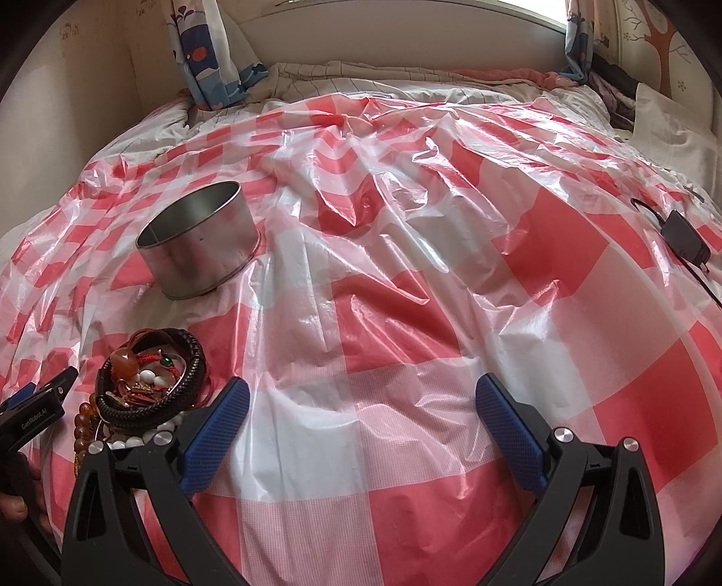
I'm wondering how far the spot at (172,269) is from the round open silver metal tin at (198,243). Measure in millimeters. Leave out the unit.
28
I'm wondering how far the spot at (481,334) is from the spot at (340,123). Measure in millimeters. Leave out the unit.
427
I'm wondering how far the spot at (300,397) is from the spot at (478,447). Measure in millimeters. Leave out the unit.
78
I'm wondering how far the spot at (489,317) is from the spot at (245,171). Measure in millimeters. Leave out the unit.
357
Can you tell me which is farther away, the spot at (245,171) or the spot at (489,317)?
spot at (245,171)
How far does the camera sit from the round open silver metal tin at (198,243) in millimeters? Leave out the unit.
155
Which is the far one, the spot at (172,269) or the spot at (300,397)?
spot at (172,269)
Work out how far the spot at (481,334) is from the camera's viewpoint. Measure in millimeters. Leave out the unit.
125
